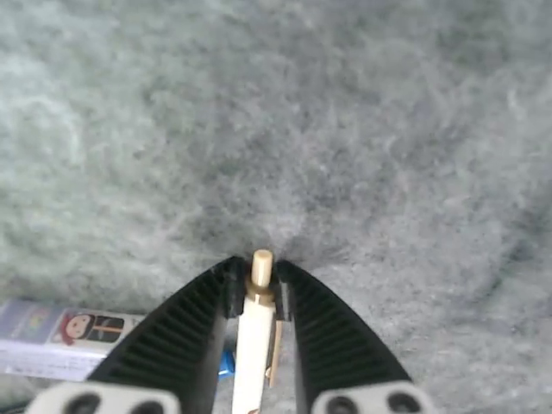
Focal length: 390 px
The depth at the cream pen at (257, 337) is 12.1 cm.
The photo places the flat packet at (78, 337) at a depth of 12.1 cm.
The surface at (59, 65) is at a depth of 8.9 cm.
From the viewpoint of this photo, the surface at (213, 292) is 11.3 cm away.
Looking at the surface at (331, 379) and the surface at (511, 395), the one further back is the surface at (511, 395).
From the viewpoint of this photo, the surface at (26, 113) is 9.4 cm away.
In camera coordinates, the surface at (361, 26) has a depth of 8.7 cm.
